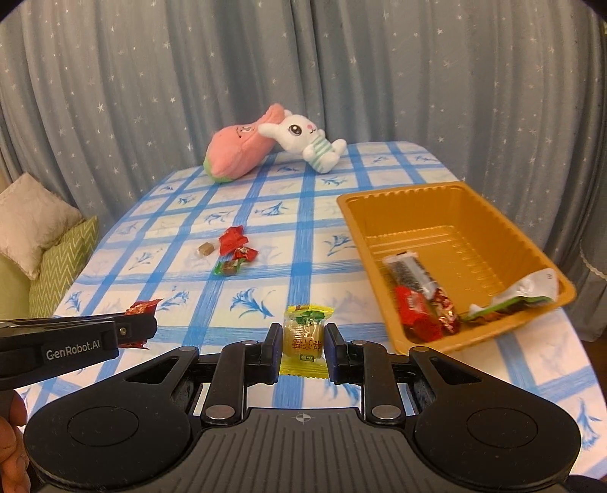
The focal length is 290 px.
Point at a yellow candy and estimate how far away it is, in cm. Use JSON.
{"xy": [304, 333], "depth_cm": 13.2}
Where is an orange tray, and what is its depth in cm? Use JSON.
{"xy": [512, 227], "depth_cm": 27.8}
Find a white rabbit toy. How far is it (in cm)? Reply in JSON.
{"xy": [307, 140], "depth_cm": 56.6}
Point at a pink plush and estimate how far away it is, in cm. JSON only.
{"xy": [237, 151], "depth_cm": 59.0}
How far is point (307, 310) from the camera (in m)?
0.141
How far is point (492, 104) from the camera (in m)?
0.709
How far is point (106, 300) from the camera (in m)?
0.379
